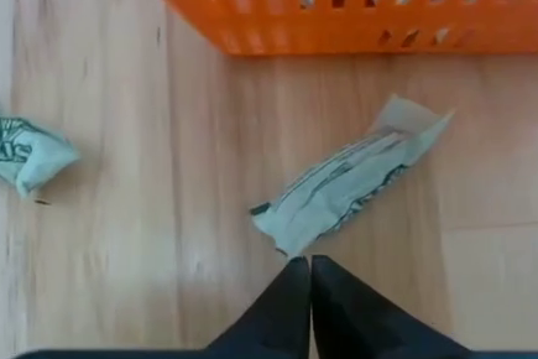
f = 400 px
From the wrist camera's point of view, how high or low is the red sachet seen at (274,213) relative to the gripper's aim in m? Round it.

Not in frame.

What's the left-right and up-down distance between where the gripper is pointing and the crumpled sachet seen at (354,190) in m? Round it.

Right: 0.01 m / up: 0.02 m.

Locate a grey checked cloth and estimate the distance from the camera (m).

No grey checked cloth in view.

